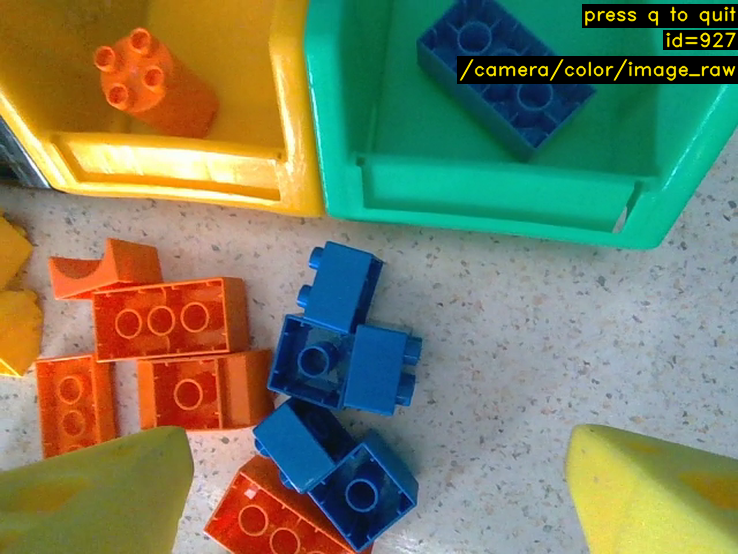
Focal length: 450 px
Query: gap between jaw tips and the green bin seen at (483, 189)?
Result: Approximately 9.7 cm.
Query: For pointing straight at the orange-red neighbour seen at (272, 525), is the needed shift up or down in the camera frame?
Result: Down.
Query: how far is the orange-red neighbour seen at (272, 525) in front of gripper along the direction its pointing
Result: Approximately 5.3 cm.
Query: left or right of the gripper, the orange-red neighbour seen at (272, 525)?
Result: Left.
